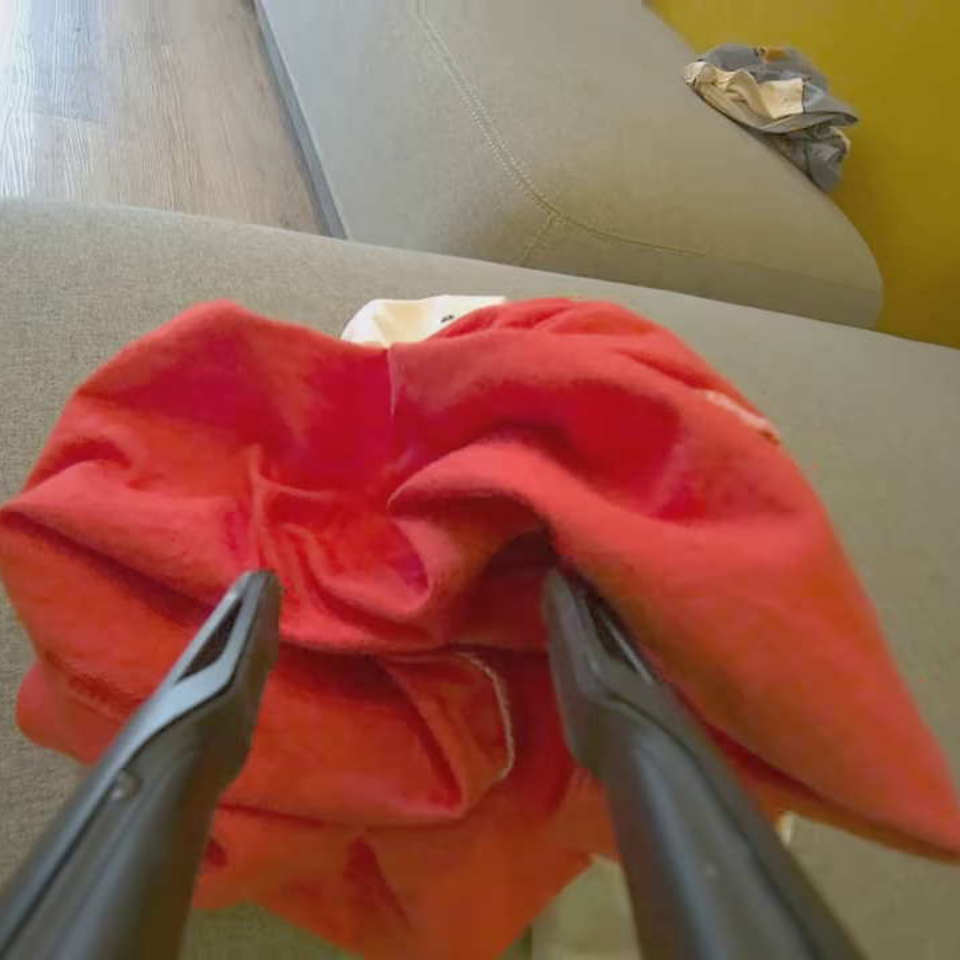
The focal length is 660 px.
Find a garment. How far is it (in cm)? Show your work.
Pixel: (759, 84)
Edges: (715, 48), (848, 150)
Span in the image = √((848 − 715)² + (150 − 48)²) = 168 px
True span ≈ 18.1 cm
Depth = focal length × true span / span in the image = 660 × 18.1 / 168 = 71.1 cm
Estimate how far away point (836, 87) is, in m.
0.775
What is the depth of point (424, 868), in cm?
12.1
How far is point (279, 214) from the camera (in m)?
0.948
